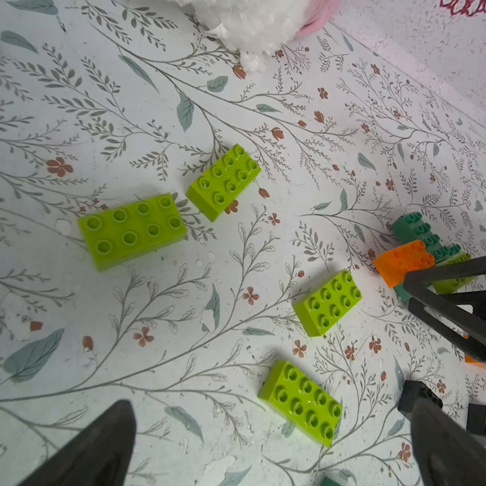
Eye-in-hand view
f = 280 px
[request] To reach the orange brick at (408, 257) in this image, which way should the lime green brick at (292, 396) go vertically?
[reply] up
[request] Quick one: in the image, is the lime green brick at (292, 396) right of the orange brick at (408, 257) or left of it?
[reply] left
